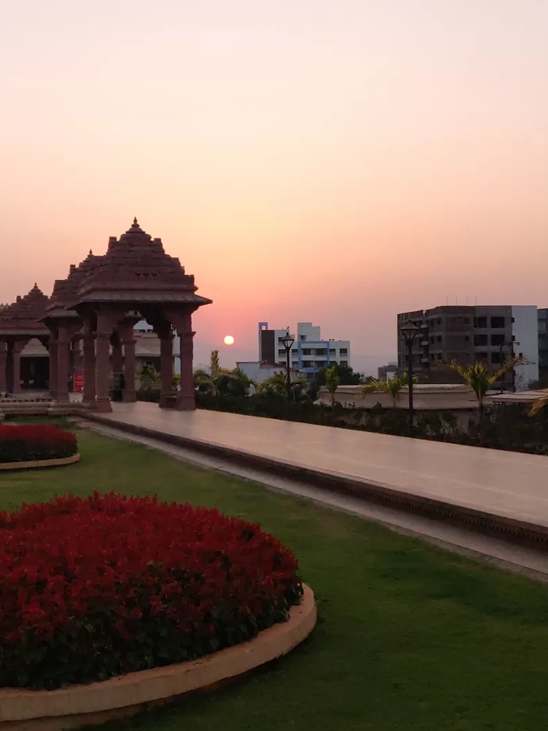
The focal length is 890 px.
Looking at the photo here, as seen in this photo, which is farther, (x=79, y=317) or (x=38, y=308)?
(x=38, y=308)

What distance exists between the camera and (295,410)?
25.8m

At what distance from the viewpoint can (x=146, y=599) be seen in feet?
15.8

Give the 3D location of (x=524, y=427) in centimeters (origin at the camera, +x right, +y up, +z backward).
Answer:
(474, -118, -1718)

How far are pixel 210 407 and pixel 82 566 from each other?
26402 millimetres

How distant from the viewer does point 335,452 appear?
1536 centimetres

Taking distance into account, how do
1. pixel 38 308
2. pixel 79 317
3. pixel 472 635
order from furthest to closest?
pixel 38 308, pixel 79 317, pixel 472 635

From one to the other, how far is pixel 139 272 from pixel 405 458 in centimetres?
1508

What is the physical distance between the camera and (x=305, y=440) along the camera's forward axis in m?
17.8

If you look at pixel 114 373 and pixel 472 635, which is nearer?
pixel 472 635

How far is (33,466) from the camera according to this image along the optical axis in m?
14.5

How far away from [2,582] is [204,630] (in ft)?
3.60

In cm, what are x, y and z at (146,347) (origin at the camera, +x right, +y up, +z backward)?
(-773, 107, -5365)

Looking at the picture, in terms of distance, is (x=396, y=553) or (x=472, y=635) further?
(x=396, y=553)

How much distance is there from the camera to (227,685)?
15.6 ft

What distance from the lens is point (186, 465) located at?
14.6 metres

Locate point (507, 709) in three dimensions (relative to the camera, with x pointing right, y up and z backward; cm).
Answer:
(110, -162, -431)

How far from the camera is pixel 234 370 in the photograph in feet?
155

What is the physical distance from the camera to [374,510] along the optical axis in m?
10.1

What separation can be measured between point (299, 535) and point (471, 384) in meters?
14.8

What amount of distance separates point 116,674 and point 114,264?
78.5 feet

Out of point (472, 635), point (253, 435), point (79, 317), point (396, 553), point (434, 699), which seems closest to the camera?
point (434, 699)

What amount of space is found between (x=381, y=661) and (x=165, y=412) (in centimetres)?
2371
